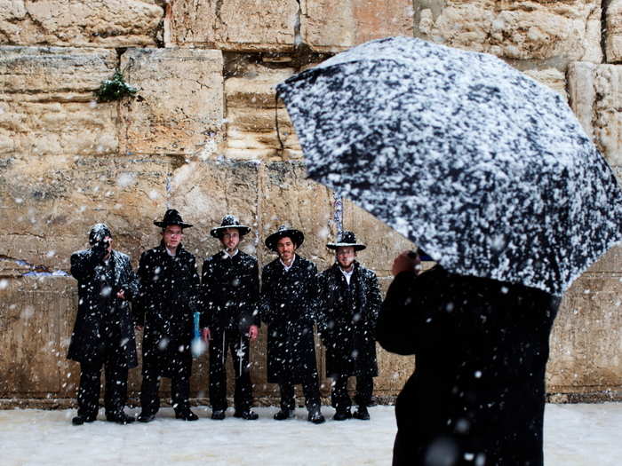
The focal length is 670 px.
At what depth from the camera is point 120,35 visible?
21.2 feet

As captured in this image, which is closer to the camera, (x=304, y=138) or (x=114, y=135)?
(x=304, y=138)

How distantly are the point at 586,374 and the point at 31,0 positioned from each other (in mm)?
6430

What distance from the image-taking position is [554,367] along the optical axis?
6.48 metres

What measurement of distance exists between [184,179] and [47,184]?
1.26 m

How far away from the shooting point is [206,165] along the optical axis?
6.39 m

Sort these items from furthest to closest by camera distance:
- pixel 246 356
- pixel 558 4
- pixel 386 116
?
pixel 558 4, pixel 246 356, pixel 386 116

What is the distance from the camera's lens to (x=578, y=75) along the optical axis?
6.79 meters

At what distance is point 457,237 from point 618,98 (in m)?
5.99

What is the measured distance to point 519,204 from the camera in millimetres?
1782

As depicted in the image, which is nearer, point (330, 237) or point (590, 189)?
point (590, 189)

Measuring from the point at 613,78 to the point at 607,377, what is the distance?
3.03 m

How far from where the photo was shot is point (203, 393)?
6207 millimetres

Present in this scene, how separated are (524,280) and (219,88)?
5.16 meters

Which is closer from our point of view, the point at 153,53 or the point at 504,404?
the point at 504,404

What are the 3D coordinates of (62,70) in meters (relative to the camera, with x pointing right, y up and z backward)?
(-2.35, 1.54, -6.32)

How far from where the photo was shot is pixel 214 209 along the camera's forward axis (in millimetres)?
6379

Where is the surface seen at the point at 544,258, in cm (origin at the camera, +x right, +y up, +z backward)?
(64, -7, -183)

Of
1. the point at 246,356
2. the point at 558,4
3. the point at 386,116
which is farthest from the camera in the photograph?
the point at 558,4

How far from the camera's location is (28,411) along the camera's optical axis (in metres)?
5.81

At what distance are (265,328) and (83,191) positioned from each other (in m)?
2.14

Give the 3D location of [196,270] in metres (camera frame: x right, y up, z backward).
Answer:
(-1.02, -0.33, -5.97)

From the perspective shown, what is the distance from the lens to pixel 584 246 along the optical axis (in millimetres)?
1952
